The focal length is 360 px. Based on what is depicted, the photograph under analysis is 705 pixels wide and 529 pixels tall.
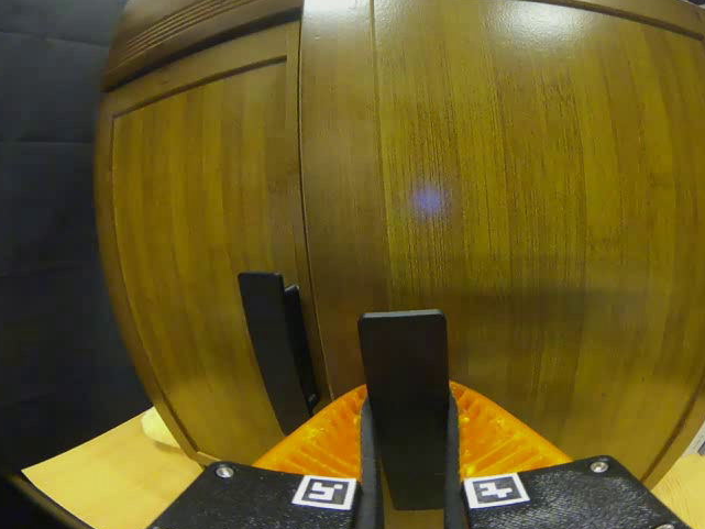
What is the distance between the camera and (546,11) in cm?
13.1

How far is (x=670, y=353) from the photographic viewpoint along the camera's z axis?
16.6 centimetres

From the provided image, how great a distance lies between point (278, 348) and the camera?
0.195 m

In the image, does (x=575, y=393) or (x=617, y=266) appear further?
(x=575, y=393)

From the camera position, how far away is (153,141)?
0.246m

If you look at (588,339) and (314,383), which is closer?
(588,339)

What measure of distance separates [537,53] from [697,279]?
0.199 m

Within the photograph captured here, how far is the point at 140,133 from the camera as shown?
9.83 inches

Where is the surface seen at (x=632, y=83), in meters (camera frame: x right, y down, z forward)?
(0.163, -0.119, 0.131)

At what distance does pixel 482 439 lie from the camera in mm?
95

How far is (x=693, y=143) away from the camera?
129 mm

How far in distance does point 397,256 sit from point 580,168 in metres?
0.116

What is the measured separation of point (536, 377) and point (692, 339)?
0.418 feet

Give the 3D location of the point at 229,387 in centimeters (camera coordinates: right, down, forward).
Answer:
(-11.1, 12.4, 28.1)

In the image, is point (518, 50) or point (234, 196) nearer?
point (518, 50)

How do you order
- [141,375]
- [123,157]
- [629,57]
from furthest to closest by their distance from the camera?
[141,375] > [123,157] > [629,57]

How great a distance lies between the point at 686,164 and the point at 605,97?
0.076 metres

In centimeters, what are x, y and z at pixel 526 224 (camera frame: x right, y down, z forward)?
(9.3, -2.3, 17.1)

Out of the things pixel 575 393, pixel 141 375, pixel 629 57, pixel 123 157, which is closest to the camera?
pixel 629 57

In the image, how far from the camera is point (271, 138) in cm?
21.2

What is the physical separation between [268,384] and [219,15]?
31.1cm

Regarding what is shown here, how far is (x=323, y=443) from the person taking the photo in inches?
3.90

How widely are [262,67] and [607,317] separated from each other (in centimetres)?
29.6
